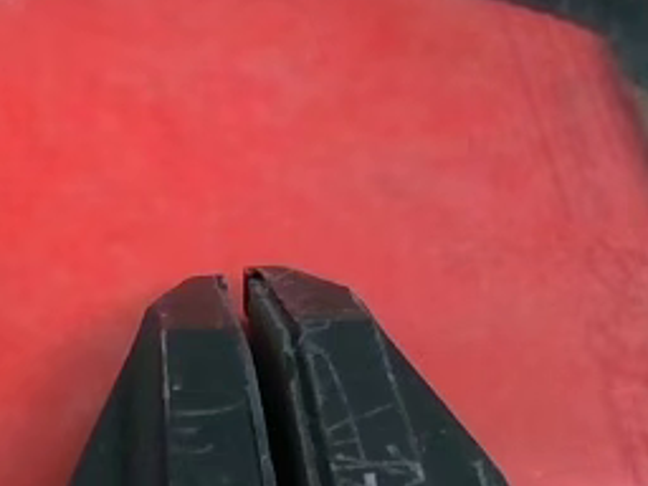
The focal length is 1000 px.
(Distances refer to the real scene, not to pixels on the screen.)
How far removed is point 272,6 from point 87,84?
2.8 cm

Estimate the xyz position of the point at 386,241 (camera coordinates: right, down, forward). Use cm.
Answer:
(0.7, 0.0, 12.0)

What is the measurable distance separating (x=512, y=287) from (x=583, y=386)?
13mm

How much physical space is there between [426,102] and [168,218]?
0.04 metres

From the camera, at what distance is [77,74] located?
12.5cm

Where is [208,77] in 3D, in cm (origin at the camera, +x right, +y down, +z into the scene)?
(-1.5, -2.1, 12.8)

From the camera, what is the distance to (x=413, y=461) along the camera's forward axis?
0.229ft

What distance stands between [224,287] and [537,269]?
4.0 centimetres

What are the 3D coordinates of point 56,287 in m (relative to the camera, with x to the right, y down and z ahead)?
(-0.029, 0.005, 0.108)

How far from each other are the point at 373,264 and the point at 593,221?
1.07 inches

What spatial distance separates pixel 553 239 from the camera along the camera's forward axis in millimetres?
123

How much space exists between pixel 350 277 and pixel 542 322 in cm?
2.1

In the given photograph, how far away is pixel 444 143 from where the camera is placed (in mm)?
128

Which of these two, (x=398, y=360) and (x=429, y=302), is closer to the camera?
(x=398, y=360)

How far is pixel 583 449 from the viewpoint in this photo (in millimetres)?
109

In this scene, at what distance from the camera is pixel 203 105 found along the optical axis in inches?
4.95

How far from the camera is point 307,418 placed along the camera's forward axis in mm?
72

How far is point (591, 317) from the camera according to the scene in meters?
0.12

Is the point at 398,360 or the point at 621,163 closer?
the point at 398,360

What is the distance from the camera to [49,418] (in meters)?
0.10

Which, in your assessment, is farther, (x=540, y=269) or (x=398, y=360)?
(x=540, y=269)
